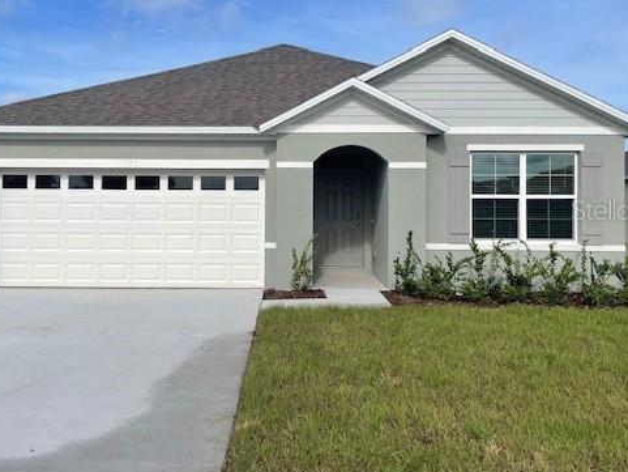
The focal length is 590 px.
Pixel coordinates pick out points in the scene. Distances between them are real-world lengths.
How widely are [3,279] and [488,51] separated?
33.7 ft

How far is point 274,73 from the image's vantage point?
14538 millimetres

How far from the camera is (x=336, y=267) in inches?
540

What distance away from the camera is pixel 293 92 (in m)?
13.1

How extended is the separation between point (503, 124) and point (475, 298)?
11.4ft

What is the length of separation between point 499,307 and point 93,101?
899cm

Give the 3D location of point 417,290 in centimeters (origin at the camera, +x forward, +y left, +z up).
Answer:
(1046, -179, -95)

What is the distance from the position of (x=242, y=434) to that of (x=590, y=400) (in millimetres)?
3006

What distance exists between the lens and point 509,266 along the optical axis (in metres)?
10.4

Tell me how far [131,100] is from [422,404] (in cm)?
975

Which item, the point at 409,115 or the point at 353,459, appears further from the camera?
the point at 409,115

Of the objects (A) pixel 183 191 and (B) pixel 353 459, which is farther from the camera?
(A) pixel 183 191

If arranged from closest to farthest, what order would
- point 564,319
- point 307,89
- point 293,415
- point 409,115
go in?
point 293,415 < point 564,319 < point 409,115 < point 307,89

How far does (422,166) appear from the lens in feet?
35.7

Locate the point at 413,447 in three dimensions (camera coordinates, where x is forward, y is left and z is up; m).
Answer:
(4.19, -0.68, -1.46)

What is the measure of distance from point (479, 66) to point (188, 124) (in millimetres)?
5696

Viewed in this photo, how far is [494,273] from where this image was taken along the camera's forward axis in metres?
11.1

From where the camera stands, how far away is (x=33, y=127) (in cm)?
1082

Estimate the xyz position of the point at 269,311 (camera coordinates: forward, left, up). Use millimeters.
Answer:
(8912, 675, -1140)

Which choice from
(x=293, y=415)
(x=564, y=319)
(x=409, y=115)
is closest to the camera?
(x=293, y=415)

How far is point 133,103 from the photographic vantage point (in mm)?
12044

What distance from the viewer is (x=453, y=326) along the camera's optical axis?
26.5ft
